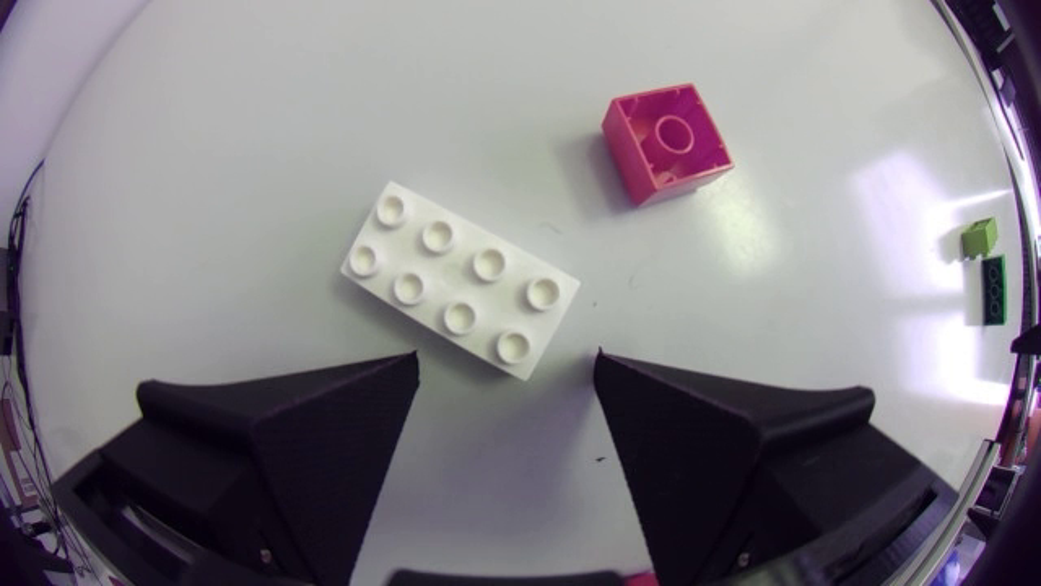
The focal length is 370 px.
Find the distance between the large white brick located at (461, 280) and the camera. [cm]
Depth: 10.0 centimetres.

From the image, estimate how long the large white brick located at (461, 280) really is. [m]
Somewhere around 0.062 metres.

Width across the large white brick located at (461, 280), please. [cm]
Around 3.1 centimetres, I'd say.

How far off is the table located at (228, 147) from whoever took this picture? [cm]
Approximately 13.1 centimetres.

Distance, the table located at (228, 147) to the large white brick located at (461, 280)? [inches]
Approximately 5.3 inches.

